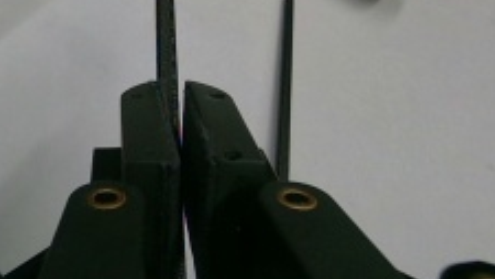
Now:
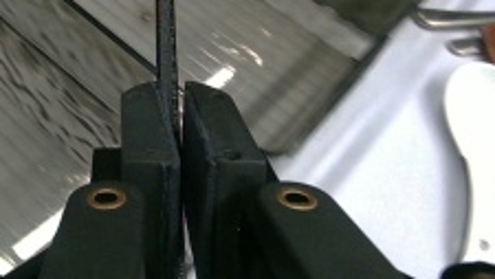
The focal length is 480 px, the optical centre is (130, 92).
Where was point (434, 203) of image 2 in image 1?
out of view
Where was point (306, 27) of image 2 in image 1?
out of view
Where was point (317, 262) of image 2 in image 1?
on the gripper
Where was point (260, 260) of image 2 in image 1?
on the gripper
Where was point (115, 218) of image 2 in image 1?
on the gripper
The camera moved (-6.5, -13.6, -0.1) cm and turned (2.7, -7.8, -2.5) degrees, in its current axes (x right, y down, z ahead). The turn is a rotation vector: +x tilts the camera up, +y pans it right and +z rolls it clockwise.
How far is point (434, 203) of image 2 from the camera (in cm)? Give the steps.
Match in image 1: out of view, so can't triangulate
Depth by eye: about 26.0 cm
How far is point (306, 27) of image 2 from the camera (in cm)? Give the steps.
Match in image 1: out of view, so can't triangulate
Depth by eye: about 32.7 cm
